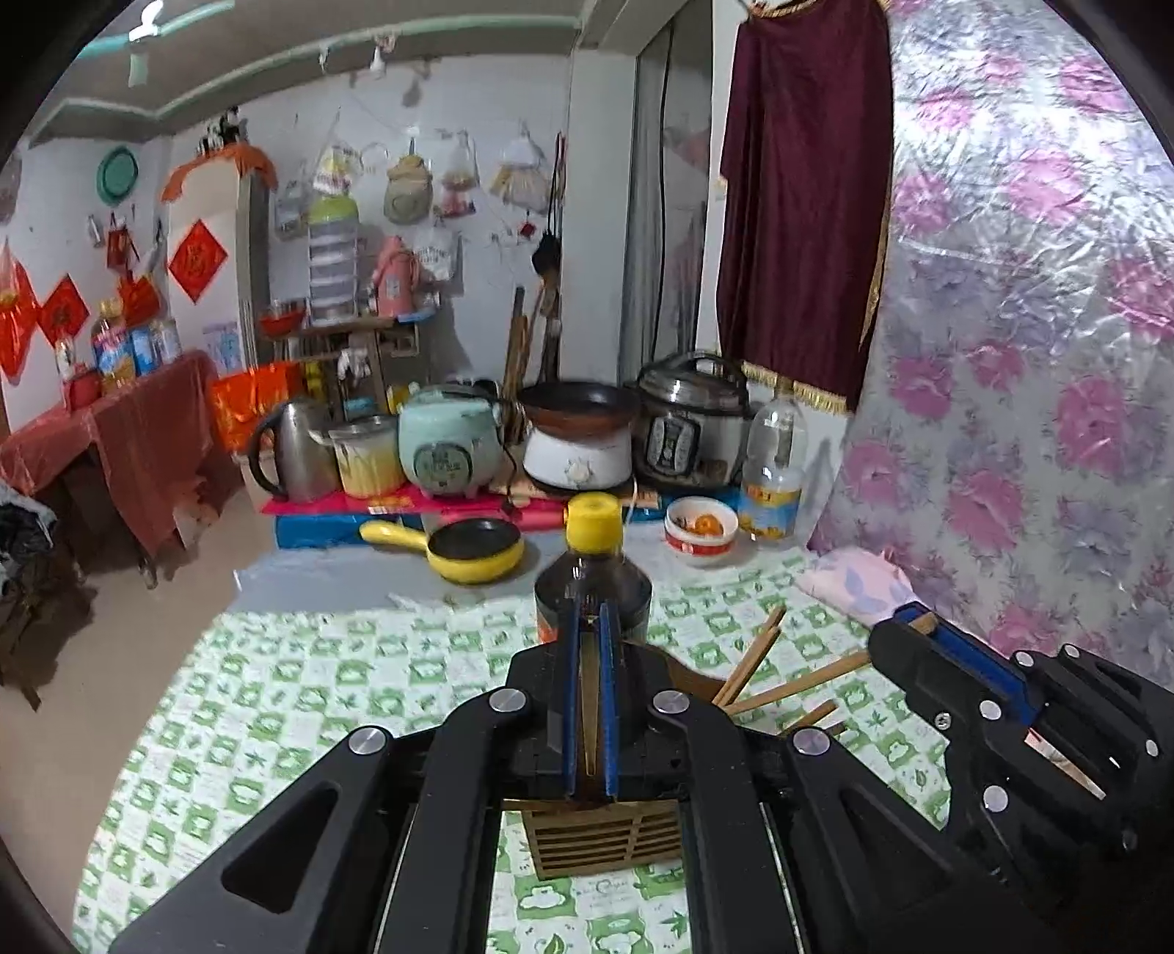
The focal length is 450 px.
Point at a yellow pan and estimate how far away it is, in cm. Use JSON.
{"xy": [470, 551], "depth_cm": 65.2}
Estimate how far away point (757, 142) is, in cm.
74.1
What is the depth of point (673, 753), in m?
0.071
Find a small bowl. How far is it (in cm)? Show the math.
Position in the image: (698, 548)
Endpoints: (664, 521), (735, 539)
Size in the image = √((735 − 664)² + (539 − 521)²) = 73 px
Actual size ≈ 11.4 cm
Depth = focal length × actual size ÷ size in the image = 450 × 11.4 ÷ 73 = 70.3 cm
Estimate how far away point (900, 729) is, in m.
0.362
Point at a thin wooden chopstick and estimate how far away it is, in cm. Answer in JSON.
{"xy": [768, 630], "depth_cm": 26.2}
